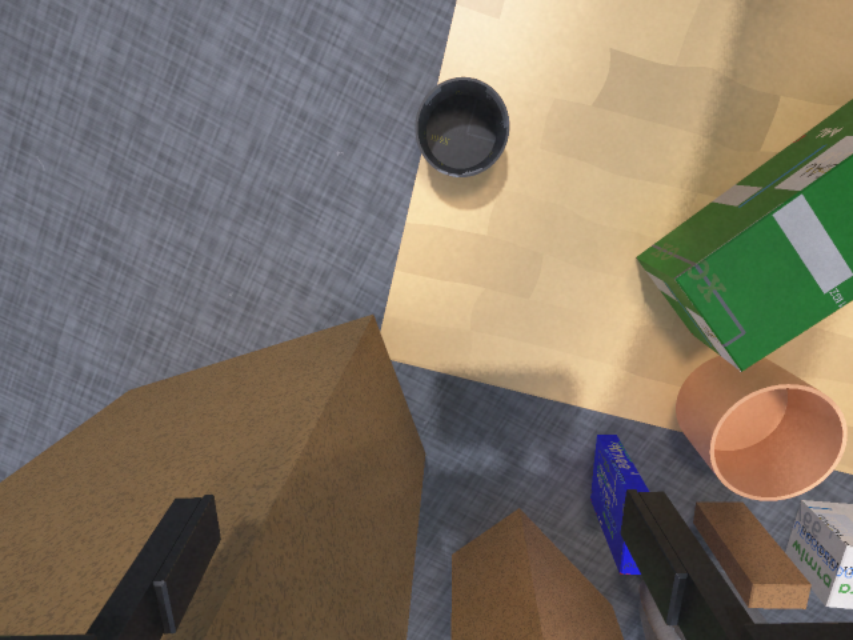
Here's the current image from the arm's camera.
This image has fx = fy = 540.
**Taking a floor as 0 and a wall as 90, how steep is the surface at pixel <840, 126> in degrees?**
~90°

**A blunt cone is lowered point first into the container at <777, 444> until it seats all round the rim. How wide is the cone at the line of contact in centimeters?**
~6.1 centimeters

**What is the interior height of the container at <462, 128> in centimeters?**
~3.9 centimeters

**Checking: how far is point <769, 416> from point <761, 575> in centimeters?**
~8.7 centimeters

